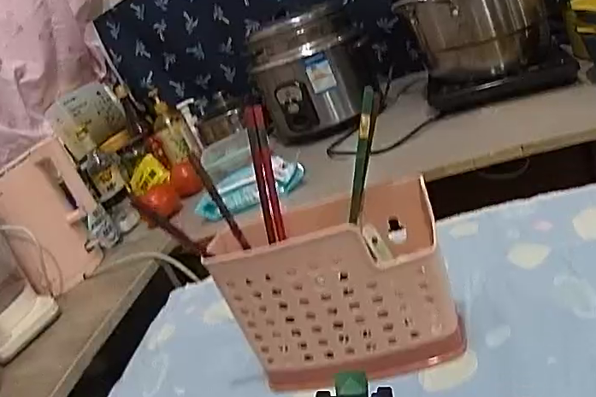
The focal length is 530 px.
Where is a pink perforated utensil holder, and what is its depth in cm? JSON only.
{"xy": [316, 306], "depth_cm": 42.4}
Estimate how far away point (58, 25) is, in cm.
107.9
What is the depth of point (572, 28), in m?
0.921
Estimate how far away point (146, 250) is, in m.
0.820
